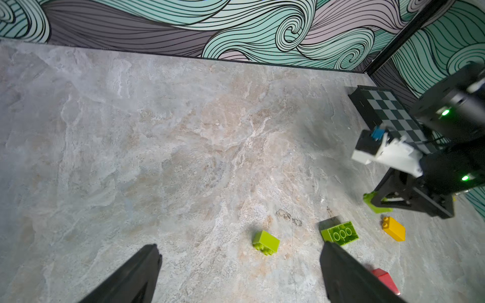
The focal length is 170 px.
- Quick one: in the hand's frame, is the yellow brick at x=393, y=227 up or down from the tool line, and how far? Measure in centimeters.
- down by 21.3 cm
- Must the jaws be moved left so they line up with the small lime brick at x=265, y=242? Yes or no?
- no
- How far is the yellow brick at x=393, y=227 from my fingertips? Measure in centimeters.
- 44.6 cm
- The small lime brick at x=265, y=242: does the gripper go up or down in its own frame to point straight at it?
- down
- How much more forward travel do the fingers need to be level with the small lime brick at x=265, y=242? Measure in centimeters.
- 11.7 cm
